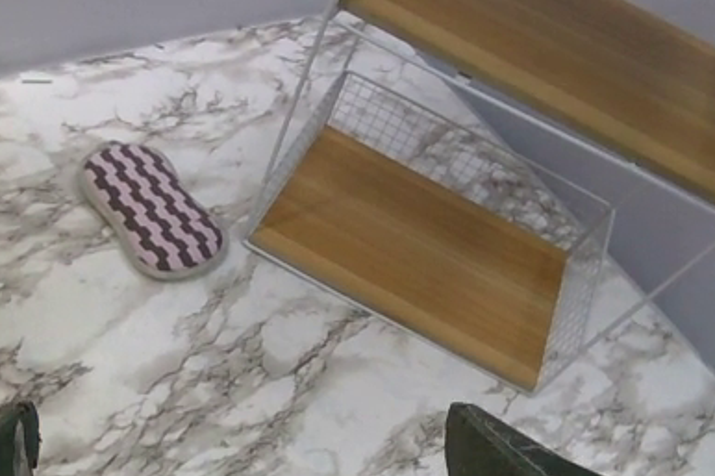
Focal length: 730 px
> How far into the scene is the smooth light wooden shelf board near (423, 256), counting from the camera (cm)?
Around 70.2 cm.
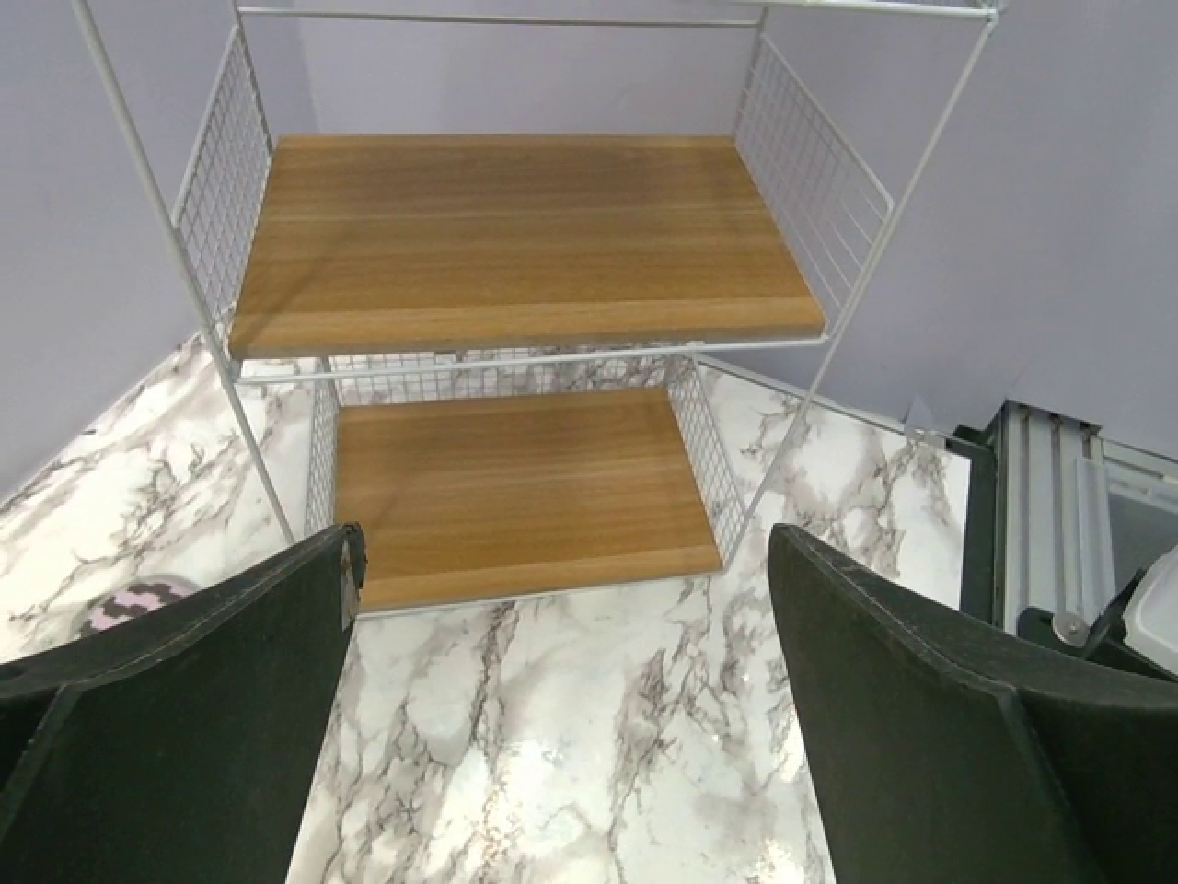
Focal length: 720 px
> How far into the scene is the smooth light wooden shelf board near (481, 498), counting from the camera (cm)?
Around 57.2 cm.
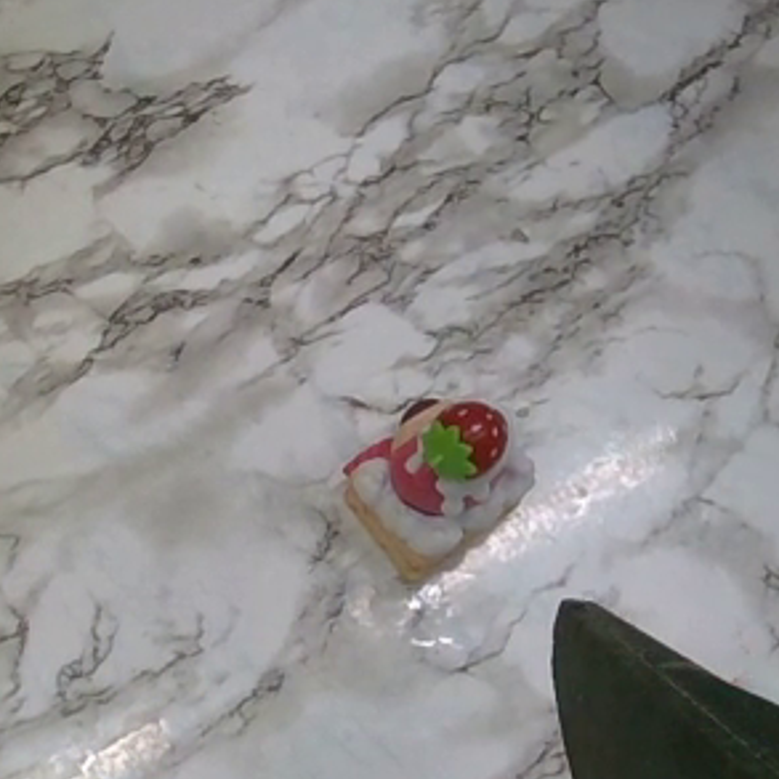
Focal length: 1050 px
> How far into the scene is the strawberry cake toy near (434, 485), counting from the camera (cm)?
Around 29.7 cm.
